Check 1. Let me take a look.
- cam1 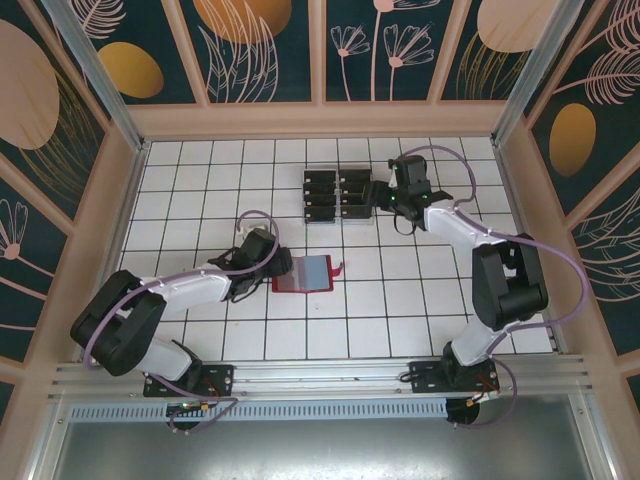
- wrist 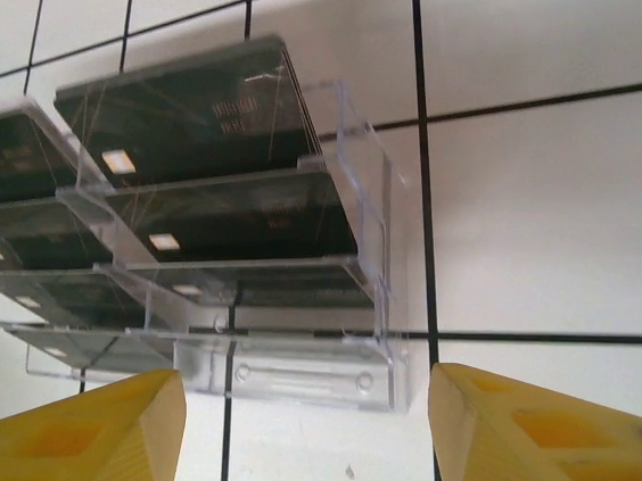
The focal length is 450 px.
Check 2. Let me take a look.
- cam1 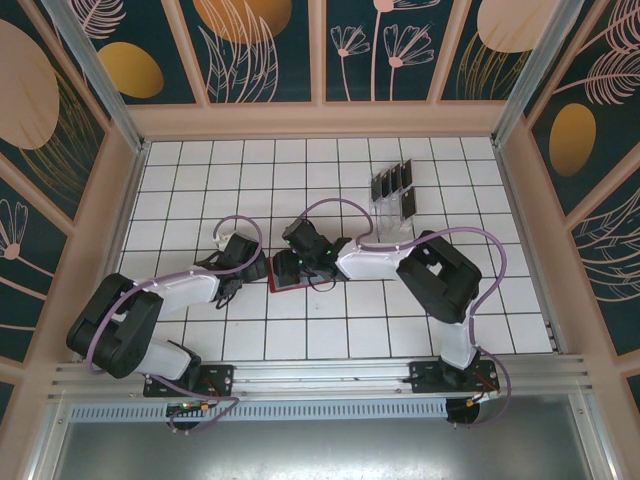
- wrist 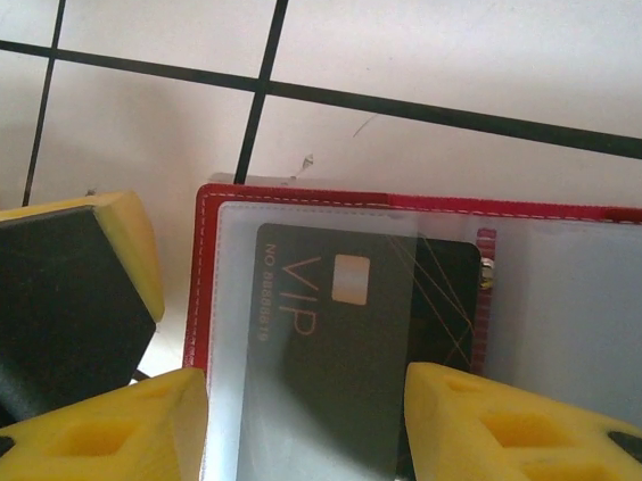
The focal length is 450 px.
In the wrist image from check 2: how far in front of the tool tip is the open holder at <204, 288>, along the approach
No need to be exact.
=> I'd say 4 cm.
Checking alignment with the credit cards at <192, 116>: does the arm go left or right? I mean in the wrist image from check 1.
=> It's left for the credit cards at <192, 116>.
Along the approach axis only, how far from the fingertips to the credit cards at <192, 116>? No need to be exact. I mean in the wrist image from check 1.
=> 7 cm in the pointing direction.
